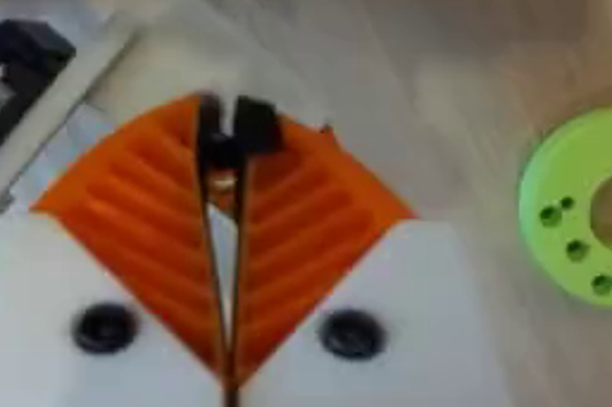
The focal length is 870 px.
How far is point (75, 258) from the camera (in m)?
0.153
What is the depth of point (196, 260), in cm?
16.1
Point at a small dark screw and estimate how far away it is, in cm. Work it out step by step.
Location: (351, 334)
Edge pixels: (320, 335), (384, 335)
Apparent size = 384 − 320 = 64 px
True size ≈ 1.0 cm
Distance from the camera = focal length × true size / apparent size = 870 × 1.0 / 64 = 13.6 cm
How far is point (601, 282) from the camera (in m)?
0.380
